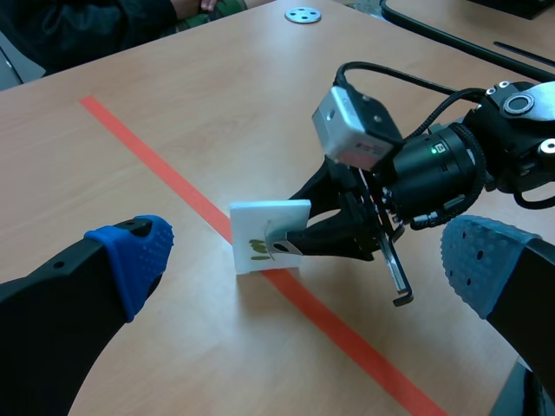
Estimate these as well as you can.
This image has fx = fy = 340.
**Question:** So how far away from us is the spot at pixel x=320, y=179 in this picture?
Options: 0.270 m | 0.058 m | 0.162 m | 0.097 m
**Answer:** 0.270 m

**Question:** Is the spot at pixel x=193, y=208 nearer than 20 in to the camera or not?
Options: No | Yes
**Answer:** Yes

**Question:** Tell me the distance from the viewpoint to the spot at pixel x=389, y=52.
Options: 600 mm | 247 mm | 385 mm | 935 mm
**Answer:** 600 mm

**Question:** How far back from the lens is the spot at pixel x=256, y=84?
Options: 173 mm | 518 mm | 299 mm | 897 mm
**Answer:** 518 mm

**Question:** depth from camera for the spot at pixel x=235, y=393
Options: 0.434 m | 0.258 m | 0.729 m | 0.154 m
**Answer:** 0.258 m

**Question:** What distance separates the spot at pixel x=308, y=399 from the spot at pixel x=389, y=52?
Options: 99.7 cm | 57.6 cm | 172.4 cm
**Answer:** 57.6 cm

